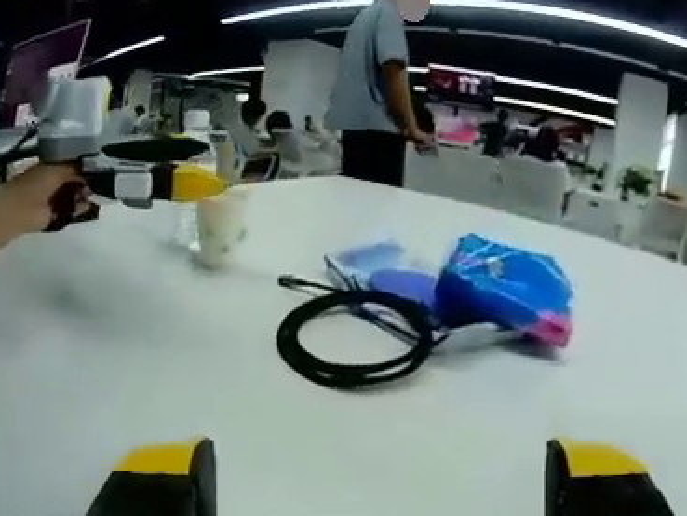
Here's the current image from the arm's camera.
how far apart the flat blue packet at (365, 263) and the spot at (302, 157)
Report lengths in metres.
~2.99 m

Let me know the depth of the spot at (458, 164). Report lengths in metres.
~2.15 m

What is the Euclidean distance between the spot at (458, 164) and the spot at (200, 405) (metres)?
~2.15 m

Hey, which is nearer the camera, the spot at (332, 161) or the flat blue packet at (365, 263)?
The flat blue packet at (365, 263)

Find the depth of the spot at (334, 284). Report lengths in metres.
~0.44 m

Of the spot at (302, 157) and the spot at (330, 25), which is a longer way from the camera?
The spot at (330, 25)

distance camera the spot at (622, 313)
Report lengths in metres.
~0.43 m

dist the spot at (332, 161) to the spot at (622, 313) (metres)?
~3.15 m

